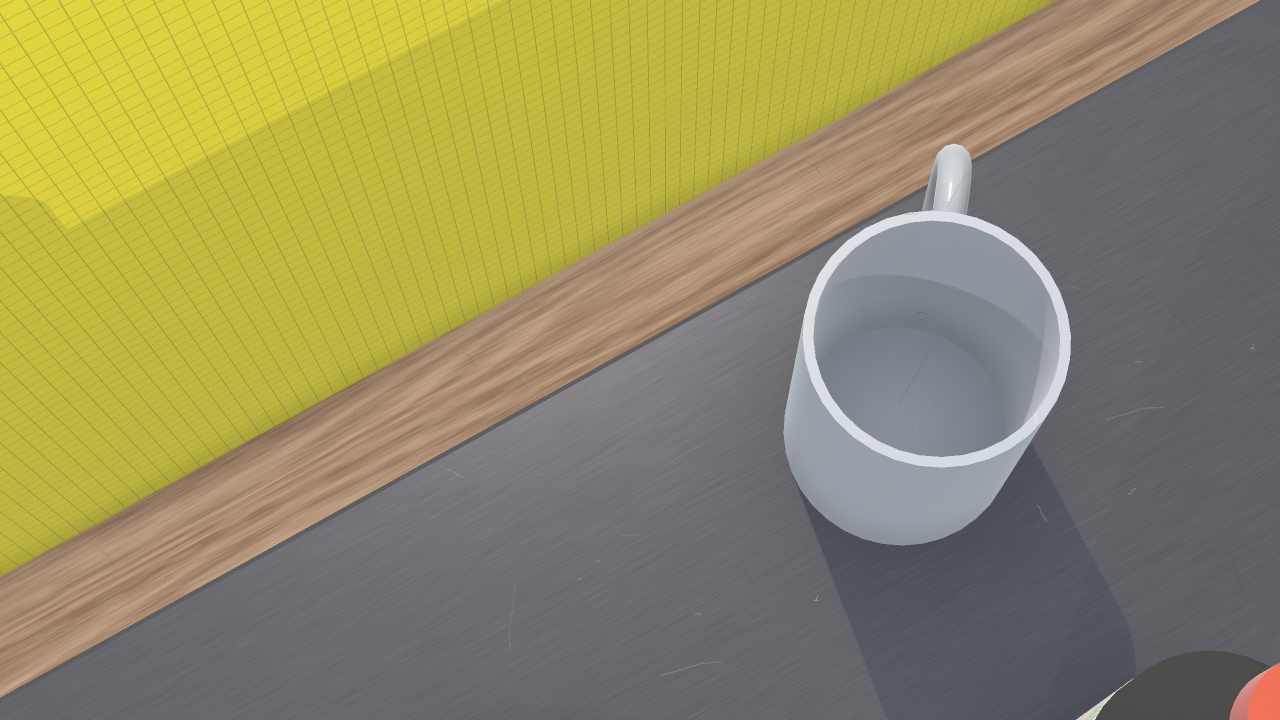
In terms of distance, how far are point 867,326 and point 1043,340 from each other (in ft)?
0.296

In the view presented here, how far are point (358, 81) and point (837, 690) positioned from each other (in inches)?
20.56

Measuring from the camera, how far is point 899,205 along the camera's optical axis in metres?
0.764

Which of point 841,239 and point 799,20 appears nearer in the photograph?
point 841,239

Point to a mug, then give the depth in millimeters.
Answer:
[923,368], 744 millimeters

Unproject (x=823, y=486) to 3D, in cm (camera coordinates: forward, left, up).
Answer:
(70.4, -5.6, -3.9)

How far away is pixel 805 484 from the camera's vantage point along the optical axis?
0.726 m

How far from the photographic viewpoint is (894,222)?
0.648m

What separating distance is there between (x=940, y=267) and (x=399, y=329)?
85.4cm

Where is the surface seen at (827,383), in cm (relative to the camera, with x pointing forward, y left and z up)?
(74.3, -6.1, -0.8)

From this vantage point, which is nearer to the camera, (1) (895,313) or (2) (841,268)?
(2) (841,268)

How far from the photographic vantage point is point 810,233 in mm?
1578

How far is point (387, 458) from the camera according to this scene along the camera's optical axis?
153.7 centimetres

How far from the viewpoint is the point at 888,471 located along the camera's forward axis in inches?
25.32

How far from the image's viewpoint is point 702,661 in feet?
2.372

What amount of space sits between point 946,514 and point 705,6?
64.7 cm

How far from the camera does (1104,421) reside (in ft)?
2.438

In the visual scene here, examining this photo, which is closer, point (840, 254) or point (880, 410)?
point (840, 254)
